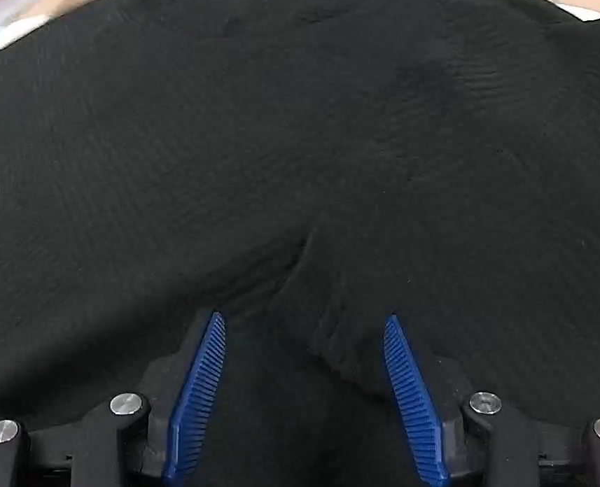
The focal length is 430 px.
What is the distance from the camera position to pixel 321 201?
161mm

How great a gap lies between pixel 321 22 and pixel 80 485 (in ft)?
0.81

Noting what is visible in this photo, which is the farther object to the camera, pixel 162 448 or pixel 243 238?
pixel 243 238

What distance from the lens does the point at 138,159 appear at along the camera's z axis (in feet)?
0.63

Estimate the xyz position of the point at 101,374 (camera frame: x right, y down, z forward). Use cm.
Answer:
(-7.2, 4.8, 13.8)

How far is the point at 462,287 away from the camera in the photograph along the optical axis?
136 millimetres

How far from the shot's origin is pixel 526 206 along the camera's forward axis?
148 mm

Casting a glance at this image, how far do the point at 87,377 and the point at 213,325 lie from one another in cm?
6.9

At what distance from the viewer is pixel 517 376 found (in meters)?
0.12

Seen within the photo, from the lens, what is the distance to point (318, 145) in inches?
7.04

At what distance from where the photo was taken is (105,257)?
161mm

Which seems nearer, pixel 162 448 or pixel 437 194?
pixel 162 448

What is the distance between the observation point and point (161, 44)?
24.4 centimetres

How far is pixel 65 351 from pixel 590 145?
23.2 centimetres

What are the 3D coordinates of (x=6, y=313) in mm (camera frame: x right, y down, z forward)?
(-127, 32, 152)

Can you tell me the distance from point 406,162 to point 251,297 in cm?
8.0

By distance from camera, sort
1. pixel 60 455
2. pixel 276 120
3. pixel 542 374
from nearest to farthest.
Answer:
pixel 60 455 → pixel 542 374 → pixel 276 120

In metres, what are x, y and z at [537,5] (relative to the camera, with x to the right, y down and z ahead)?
(0.151, -0.148, 0.208)

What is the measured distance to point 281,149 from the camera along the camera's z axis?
18.1cm

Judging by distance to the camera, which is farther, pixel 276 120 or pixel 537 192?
pixel 276 120

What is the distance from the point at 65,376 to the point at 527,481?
5.83 inches

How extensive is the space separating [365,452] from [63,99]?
0.26 meters

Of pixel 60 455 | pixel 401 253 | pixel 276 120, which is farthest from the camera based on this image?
pixel 276 120
